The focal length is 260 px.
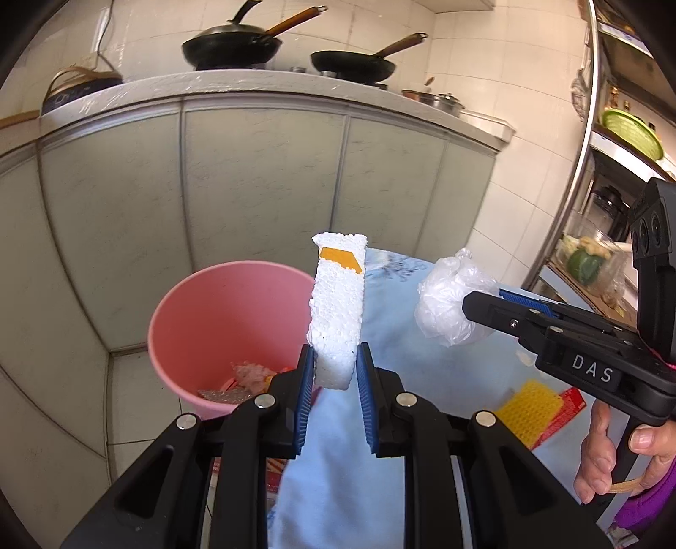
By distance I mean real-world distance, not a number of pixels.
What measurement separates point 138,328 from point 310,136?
28.32 inches

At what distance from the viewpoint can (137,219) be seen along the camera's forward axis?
45.4cm

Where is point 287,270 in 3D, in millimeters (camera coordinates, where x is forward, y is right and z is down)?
(350, -66, -23)

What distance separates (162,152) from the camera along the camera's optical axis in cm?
40.1

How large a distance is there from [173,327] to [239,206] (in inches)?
15.28

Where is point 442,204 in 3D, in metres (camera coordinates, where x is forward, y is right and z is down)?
(0.902, 0.405, -0.316)

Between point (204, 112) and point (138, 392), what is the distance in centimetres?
76.9

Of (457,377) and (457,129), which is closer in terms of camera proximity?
(457,377)

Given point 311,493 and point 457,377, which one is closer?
point 311,493

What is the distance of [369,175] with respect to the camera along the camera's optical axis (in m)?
0.687

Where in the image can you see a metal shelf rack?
(581, 169)

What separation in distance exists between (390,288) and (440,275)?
0.203 m

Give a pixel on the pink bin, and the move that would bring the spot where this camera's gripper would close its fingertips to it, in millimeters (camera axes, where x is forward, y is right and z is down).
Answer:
(220, 313), offset (229, -171, 3)

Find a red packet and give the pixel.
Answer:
[566, 414]

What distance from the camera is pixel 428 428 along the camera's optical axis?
64 millimetres

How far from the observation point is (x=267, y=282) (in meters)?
0.364

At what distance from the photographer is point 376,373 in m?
0.096

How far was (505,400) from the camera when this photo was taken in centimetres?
23.6

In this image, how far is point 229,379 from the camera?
16.41 inches

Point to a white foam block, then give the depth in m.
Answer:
(338, 304), 0.132 m

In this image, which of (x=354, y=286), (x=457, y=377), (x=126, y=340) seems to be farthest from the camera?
(x=126, y=340)
